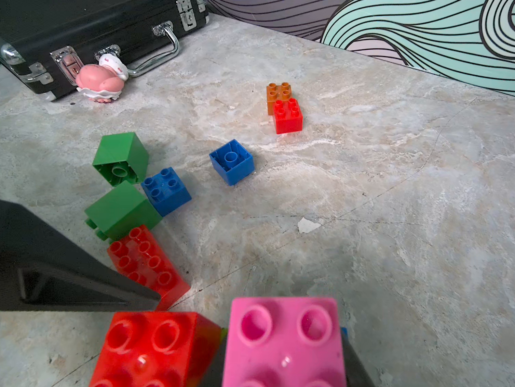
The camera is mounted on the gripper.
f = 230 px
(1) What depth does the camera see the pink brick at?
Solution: 2.6 in
